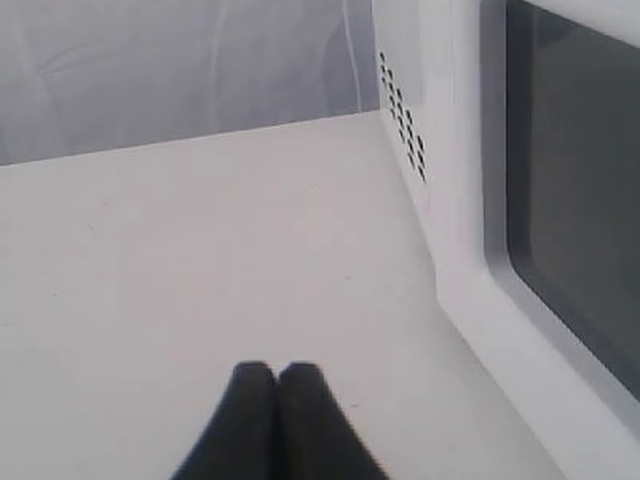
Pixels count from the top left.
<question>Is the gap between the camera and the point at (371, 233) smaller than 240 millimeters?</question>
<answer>no</answer>
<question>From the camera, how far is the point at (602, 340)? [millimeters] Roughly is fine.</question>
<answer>around 270 millimeters</answer>
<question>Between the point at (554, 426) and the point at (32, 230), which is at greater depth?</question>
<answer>the point at (32, 230)</answer>
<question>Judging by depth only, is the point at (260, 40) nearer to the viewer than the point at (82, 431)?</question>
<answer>no</answer>
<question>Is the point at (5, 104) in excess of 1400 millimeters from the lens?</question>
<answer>no</answer>
